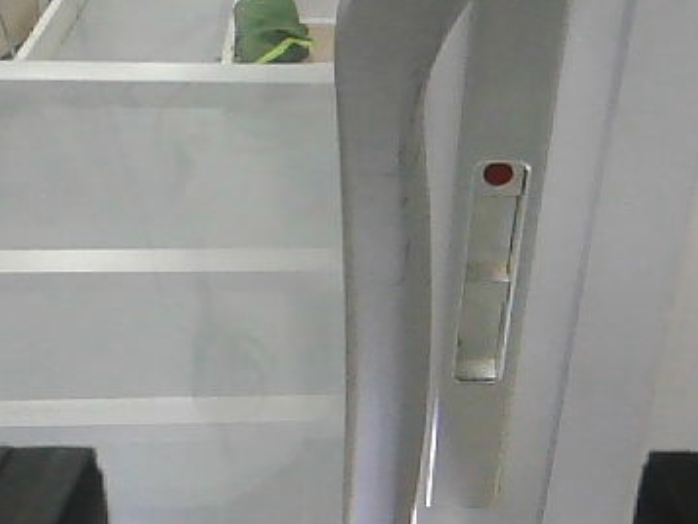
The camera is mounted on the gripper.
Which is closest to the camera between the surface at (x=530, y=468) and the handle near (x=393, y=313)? The handle near (x=393, y=313).
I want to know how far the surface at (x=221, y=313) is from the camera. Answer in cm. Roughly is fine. 34 centimeters.
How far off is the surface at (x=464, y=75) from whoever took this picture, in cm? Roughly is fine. 28 centimeters.
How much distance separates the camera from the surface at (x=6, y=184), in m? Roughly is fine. 0.32 meters.
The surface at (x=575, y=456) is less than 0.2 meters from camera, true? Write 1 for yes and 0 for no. 0
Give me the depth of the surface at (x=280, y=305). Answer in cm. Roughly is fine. 34 centimeters.
